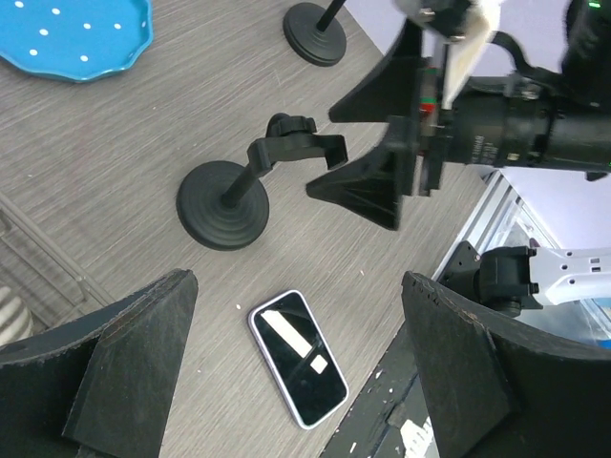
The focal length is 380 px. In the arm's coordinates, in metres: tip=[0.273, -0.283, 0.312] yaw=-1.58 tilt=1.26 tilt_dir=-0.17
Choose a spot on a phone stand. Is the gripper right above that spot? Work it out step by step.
Phone stand: pixel (221, 199)
Going straight down, the gripper lands at: (178, 333)
Gap right in the picture ≈ 0.031 m
Gap up in the picture ≈ 0.152 m
Picture right, in the arm's axes = (cos(yaw), sin(yaw)) = (cos(-1.58), sin(-1.58)) = (-0.009, -1.000)
Picture up, in the arm's axes = (-sin(yaw), cos(yaw)) = (1.000, -0.009)
Move = gap right × picture right + gap up × picture up = 0.031 × (-0.009, -1.000) + 0.152 × (1.000, -0.009) = (0.152, -0.032) m
New position = tip + move = (0.273, -0.283) + (0.152, -0.032) = (0.425, -0.315) m
Length of the move = √(0.152² + (-0.032)²) = 0.155 m
Lined up (within 0.02 m)? 0.155 ≥ 0.02, so no
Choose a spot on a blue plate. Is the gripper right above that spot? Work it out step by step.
Blue plate: pixel (69, 40)
Going straight down, the gripper lands at: (178, 333)
Gap right in the picture ≈ -0.157 m
Gap up in the picture ≈ 0.310 m
Picture right, in the arm's axes = (cos(yaw), sin(yaw)) = (cos(-1.58), sin(-1.58)) = (-0.009, -1.000)
Picture up, in the arm's axes = (-sin(yaw), cos(yaw)) = (1.000, -0.009)
Move = gap right × picture right + gap up × picture up = -0.157 × (-0.009, -1.000) + 0.310 × (1.000, -0.009) = (0.311, 0.154) m
New position = tip + move = (0.273, -0.283) + (0.311, 0.154) = (0.584, -0.129) m
Length of the move = √(0.311² + 0.154²) = 0.347 m
Lined up (within 0.02 m)? 0.347 ≥ 0.02, so no
